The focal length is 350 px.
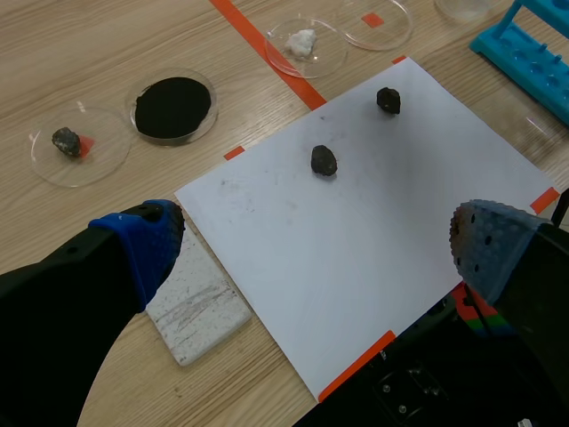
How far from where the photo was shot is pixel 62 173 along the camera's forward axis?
12.63 inches

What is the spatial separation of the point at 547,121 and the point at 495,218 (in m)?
0.372

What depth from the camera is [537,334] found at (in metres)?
0.081

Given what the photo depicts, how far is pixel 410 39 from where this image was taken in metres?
0.409

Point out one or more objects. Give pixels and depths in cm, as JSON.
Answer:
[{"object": "white paper", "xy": [356, 231], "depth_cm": 30.9}]

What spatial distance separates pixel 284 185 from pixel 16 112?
0.279 m

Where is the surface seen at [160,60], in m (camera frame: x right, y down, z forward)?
(-0.139, -0.174, 0.380)

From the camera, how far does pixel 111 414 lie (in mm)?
247

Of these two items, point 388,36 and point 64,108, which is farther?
point 388,36

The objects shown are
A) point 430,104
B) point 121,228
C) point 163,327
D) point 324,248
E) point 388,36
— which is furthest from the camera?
point 388,36

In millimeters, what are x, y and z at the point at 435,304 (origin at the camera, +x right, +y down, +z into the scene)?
(121, 70, 285)

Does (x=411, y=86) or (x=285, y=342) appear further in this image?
(x=411, y=86)

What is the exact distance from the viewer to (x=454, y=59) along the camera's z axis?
399 millimetres

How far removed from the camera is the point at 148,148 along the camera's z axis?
0.336 meters

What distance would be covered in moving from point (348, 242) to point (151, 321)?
17.3cm

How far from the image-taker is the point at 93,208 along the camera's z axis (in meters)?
0.309

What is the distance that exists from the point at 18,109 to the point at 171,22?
0.620 feet

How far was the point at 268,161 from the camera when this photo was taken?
0.335 m
